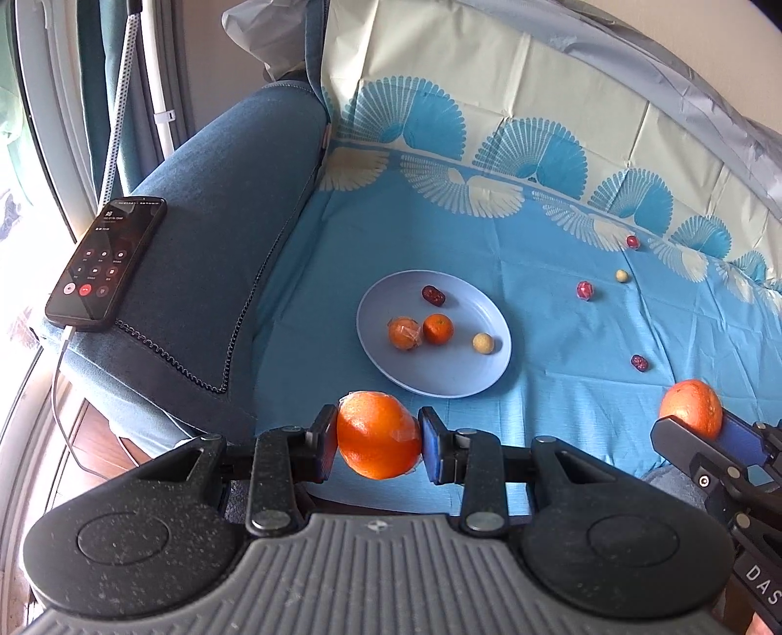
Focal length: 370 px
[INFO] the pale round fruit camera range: 0.430m
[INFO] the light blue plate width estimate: 0.194m
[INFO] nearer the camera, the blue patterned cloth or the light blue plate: The light blue plate
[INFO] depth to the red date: 0.474m
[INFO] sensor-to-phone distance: 0.244m
